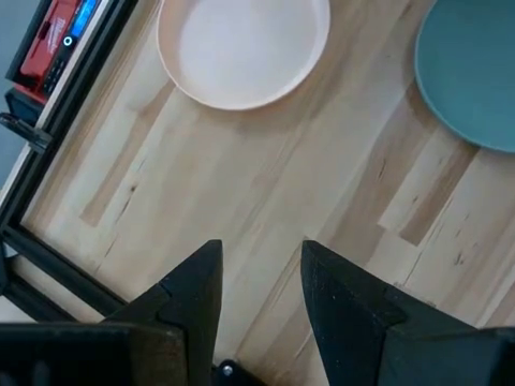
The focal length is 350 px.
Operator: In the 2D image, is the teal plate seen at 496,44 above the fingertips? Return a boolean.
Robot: true
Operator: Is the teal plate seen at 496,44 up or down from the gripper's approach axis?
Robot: up
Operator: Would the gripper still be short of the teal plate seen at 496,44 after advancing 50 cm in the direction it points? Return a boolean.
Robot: false
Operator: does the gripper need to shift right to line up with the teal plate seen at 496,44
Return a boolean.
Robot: true
